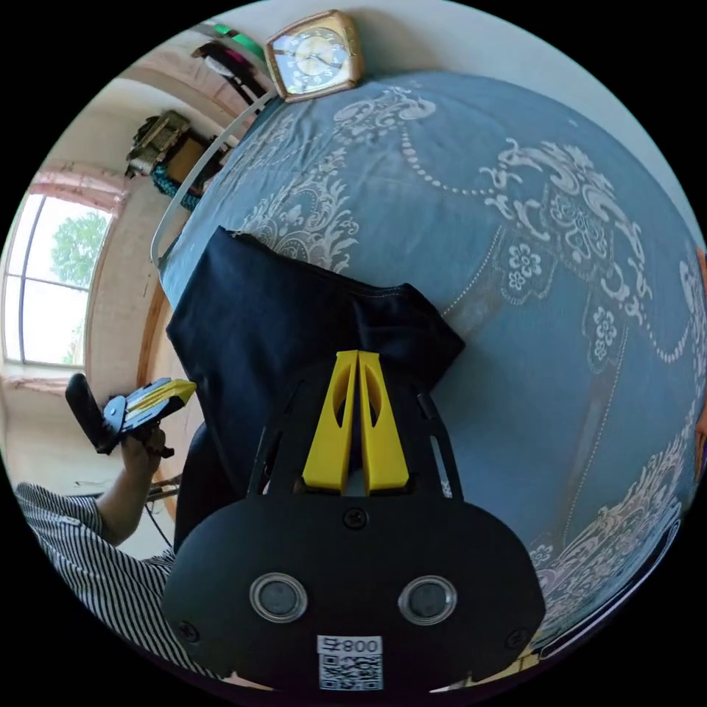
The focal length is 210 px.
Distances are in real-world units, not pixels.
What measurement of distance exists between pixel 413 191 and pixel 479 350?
14.06 inches

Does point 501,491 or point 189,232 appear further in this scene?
point 189,232

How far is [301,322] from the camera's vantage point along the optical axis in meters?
0.377

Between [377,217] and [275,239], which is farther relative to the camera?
[275,239]

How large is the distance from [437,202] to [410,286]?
0.219 meters

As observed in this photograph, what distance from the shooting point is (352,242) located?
0.405 m

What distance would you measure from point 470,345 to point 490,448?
0.169 meters

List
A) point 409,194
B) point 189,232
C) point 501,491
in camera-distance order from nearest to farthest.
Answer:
1. point 501,491
2. point 409,194
3. point 189,232

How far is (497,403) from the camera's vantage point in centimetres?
27.8

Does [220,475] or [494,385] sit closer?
[494,385]

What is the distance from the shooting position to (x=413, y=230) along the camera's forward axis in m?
0.352

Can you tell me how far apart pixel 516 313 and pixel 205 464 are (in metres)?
0.794

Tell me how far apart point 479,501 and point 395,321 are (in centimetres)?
33.4

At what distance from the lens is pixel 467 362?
30.4 centimetres

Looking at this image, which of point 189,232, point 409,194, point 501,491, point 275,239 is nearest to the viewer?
point 501,491

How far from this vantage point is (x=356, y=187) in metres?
0.408

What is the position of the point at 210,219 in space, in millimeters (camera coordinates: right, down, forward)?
(-716, -692, 727)

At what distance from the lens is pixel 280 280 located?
1.258ft

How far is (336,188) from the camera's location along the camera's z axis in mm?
432

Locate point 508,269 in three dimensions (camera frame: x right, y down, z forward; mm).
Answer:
(258, -154, 278)

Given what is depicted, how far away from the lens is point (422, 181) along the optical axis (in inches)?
13.46

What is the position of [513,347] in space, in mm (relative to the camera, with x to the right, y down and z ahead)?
(248, -21, 274)

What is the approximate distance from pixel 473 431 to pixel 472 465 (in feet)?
0.189
